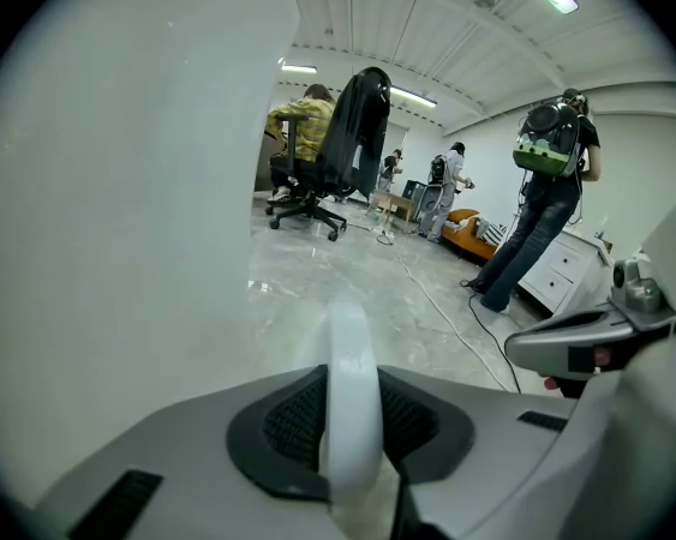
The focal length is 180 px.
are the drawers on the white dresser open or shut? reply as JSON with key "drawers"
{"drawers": "shut"}
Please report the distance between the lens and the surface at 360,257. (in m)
1.021
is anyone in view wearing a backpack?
Yes, more than one person is.
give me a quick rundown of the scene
Wide-angle view of a bright white room with a shiny grey tiled floor and cables running across it. Several people are around, one seated at the left and others standing further right, with a white chest of drawers and an orange piece of furniture along the right side. Grey gripper hardware fills the foreground.
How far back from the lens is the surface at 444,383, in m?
0.067
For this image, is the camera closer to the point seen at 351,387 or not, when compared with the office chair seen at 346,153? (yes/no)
Yes
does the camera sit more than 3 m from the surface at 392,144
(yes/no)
Yes
